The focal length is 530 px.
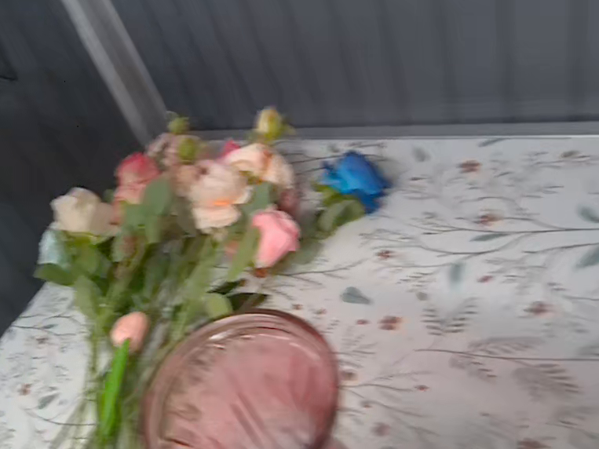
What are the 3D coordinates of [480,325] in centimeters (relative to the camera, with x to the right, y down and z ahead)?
(13.9, 8.1, 49.3)

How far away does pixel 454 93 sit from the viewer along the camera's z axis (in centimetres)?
69.3

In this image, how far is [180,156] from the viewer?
2.137ft

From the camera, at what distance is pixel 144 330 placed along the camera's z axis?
21.91 inches

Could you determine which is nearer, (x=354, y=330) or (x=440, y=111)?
(x=354, y=330)

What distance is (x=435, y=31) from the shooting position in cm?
65.1

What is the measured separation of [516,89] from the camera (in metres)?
0.660

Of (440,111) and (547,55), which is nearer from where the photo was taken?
(547,55)

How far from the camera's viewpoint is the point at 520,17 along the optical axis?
23.99 inches

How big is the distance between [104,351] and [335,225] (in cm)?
30.1

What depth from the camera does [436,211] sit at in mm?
600

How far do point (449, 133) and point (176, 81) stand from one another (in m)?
0.429

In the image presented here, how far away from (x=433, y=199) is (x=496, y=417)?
0.236m

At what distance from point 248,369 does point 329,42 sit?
51.4 centimetres

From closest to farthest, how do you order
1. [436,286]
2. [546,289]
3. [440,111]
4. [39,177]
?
[546,289]
[436,286]
[440,111]
[39,177]

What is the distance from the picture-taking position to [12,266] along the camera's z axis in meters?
0.750

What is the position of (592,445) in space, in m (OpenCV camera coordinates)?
(0.183, 0.140, 0.407)

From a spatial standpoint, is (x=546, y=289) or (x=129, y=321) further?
(x=129, y=321)

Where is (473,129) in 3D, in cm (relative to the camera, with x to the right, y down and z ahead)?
(17.4, -9.1, 67.9)

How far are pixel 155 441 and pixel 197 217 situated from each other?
1.179ft

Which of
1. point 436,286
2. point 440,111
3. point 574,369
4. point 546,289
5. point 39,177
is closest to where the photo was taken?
point 574,369

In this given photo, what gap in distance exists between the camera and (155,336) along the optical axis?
23.27 inches

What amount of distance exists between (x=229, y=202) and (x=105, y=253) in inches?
6.89
